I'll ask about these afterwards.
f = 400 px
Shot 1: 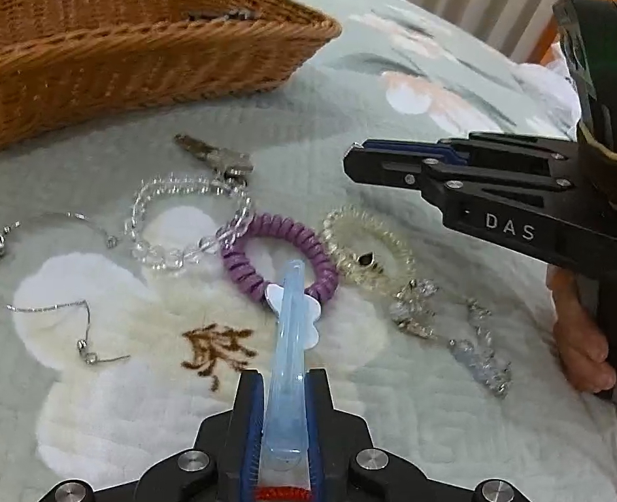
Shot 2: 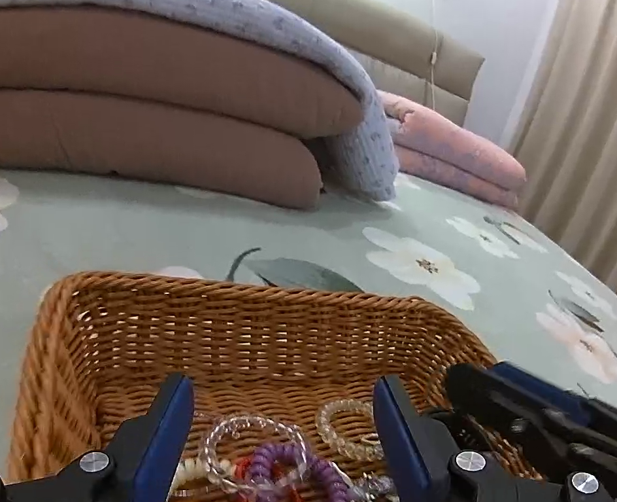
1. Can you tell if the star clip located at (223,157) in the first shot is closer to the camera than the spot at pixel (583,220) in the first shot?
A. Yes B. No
B
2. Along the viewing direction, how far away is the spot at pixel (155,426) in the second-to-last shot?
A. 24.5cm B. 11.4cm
B
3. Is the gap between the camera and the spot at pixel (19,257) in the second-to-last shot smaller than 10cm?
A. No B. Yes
A
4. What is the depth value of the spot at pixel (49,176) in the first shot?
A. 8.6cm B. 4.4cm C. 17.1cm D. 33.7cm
C
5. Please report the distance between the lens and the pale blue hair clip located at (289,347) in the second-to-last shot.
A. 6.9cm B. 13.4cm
B
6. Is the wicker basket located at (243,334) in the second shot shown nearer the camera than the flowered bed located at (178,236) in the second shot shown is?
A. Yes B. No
A
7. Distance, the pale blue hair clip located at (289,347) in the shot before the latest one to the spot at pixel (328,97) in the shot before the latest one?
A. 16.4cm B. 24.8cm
B
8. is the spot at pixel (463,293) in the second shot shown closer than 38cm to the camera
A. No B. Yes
A
